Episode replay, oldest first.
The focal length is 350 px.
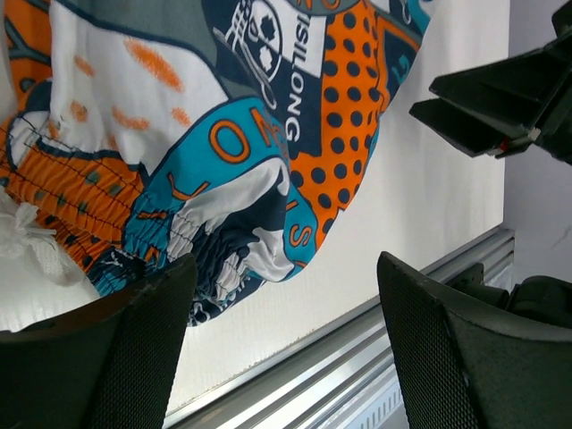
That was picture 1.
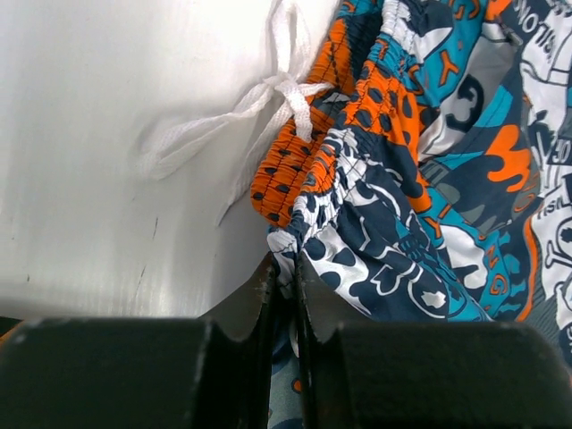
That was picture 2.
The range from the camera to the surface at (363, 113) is 178mm.
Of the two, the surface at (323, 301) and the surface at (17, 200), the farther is the surface at (17, 200).
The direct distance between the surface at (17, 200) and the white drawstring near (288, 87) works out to 132mm.
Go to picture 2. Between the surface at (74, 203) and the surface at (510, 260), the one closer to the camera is the surface at (74, 203).
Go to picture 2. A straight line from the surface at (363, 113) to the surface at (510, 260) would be 227mm long.
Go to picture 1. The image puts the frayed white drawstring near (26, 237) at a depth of 155mm.
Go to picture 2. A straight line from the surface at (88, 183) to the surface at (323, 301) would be 128mm long.
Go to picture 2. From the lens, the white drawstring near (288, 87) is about 177mm away.
